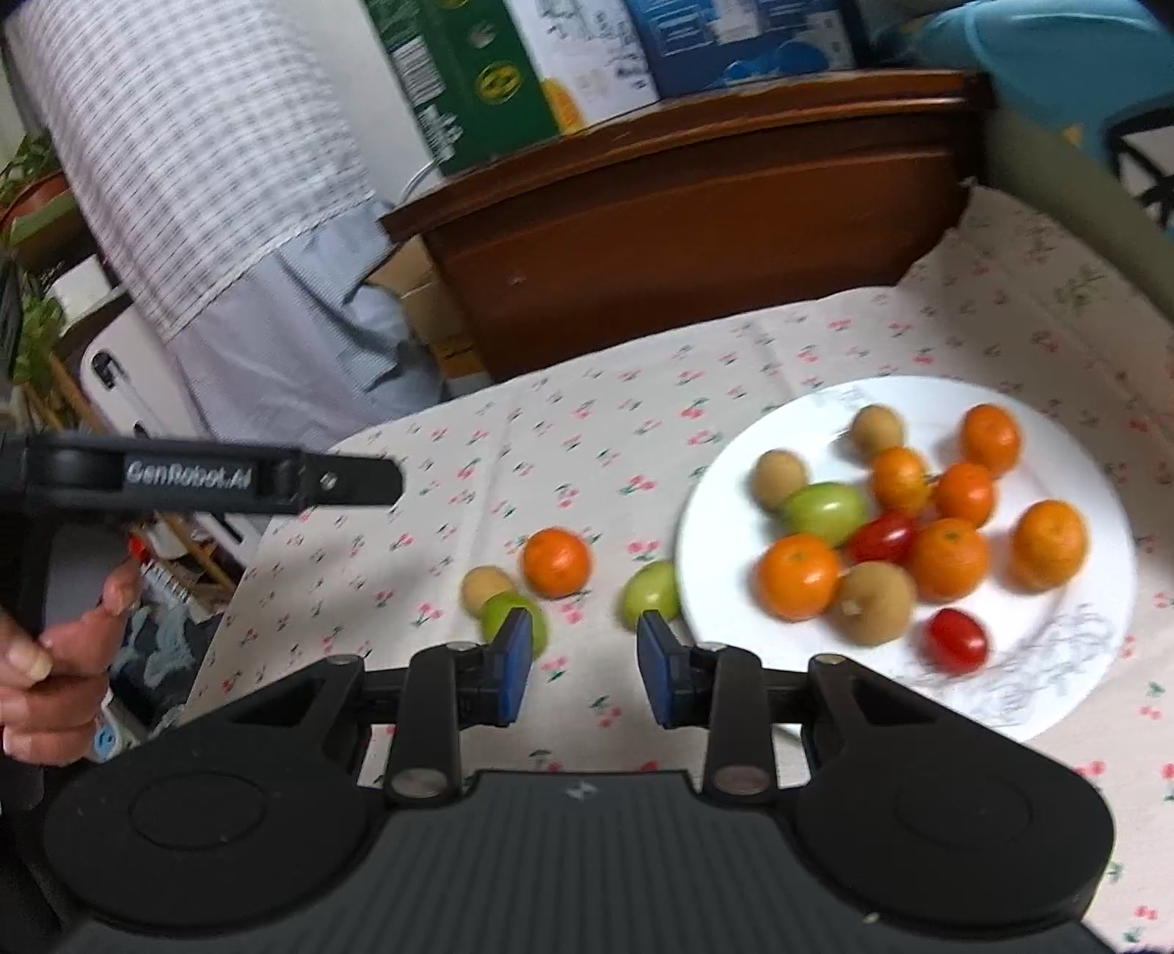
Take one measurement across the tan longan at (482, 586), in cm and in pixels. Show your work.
Actual size: about 2.6 cm
Endpoints: (460, 603), (504, 571)
Size in the image = sqrt((504 - 460)^2 + (603 - 571)^2) = 54 px
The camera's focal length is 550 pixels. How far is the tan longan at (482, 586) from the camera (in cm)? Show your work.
Depth = focal length * actual size / size in the image = 550 * 2.6 / 54 = 26.5 cm
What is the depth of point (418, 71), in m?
0.310
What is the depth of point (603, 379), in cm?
38.3
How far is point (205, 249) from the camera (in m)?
0.491
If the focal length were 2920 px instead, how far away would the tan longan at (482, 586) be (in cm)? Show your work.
Depth = focal length * actual size / size in the image = 2920 * 2.6 / 54 = 140.6 cm
